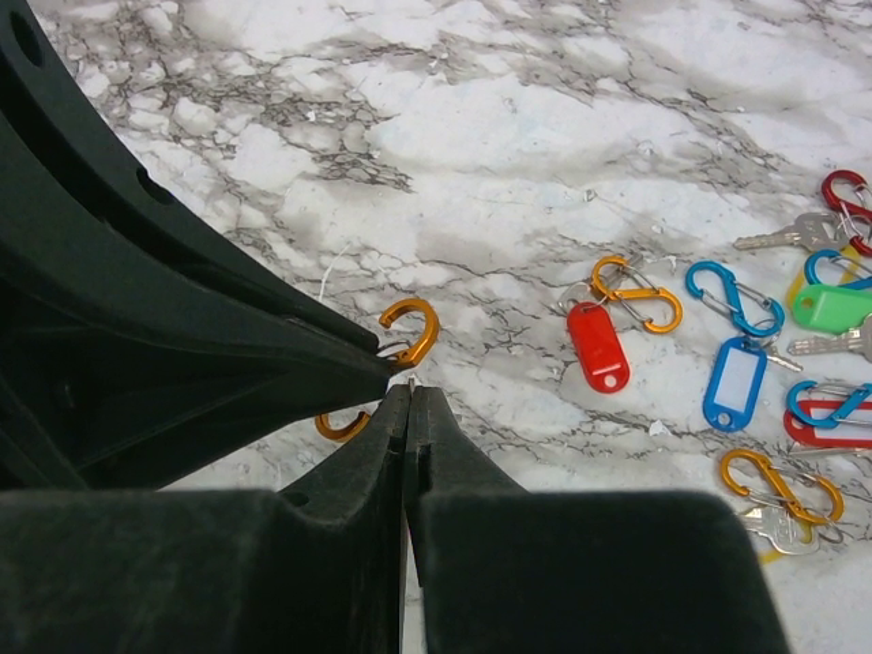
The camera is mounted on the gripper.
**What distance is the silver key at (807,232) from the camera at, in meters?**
roughly 0.279 m

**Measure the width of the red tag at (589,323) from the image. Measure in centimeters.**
roughly 2.1 cm

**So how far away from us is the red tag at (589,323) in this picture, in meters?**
roughly 0.276 m

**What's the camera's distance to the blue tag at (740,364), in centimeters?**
roughly 26.1 cm

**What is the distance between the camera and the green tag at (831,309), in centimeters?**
roughly 25.8 cm

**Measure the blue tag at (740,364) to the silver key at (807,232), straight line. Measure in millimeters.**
roughly 84 mm

